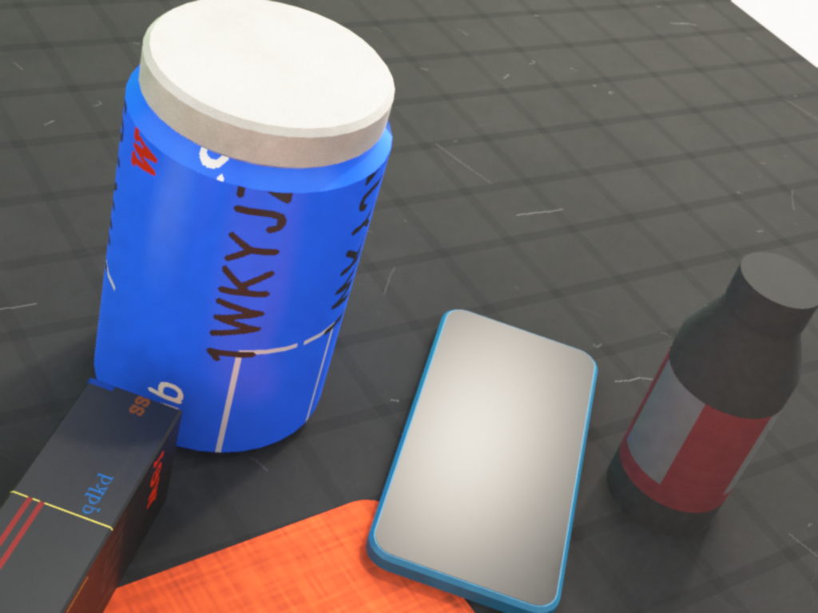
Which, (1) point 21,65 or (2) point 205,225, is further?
(1) point 21,65

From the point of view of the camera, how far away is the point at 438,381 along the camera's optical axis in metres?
0.50

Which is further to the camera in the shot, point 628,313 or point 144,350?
point 628,313

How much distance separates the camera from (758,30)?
34.36 inches

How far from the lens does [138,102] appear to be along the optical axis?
0.39 meters

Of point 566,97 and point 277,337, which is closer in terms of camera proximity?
point 277,337

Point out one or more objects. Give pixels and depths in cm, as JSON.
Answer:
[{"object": "jar", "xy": [240, 215], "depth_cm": 38.0}, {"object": "bottle", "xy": [714, 397], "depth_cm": 43.7}]

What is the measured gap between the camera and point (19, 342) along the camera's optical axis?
1.554ft

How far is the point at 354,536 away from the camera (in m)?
0.44

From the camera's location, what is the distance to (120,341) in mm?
432

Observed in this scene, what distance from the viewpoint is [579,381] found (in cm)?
52.4

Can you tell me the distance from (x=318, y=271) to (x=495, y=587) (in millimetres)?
126

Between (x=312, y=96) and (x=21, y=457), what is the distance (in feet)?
0.54

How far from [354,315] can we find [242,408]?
0.356ft

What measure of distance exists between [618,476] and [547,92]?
31.0 centimetres

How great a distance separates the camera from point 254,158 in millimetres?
370

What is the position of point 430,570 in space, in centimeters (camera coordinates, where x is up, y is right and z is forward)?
(-9.1, 0.7, 42.9)

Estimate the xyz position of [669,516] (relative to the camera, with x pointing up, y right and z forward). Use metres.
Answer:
(-0.081, 0.100, 0.475)
